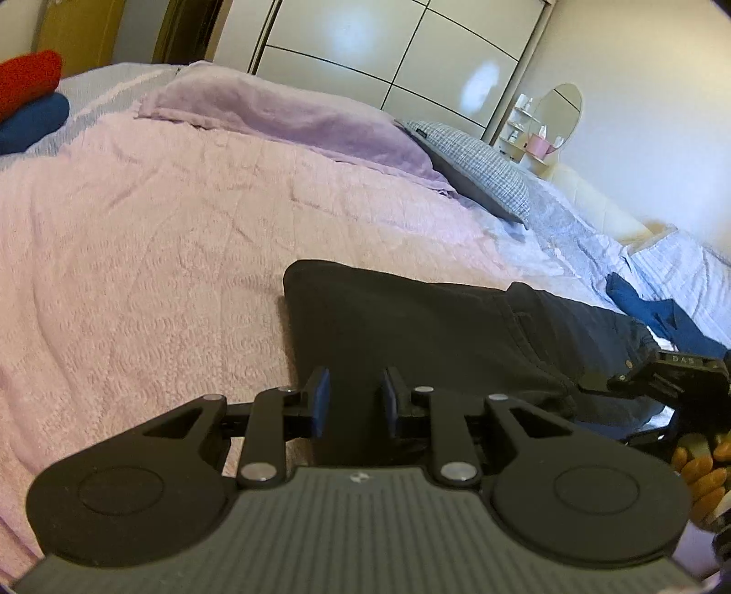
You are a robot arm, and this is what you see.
**Farther one, the spot at (x=455, y=260) or the spot at (x=183, y=297)?**
the spot at (x=455, y=260)

**Please tell me the depth of the spot at (x=197, y=528) as seen from the camera.**
4.2 cm

**I want to know how far the spot at (x=107, y=453) is from the camera.**
5.4 cm

**am i right that the spot at (x=164, y=276) is further from camera than the spot at (x=320, y=96)
Return a boolean.**
false

**I want to know how far the spot at (x=448, y=35) is from the camera.**
160.7 cm

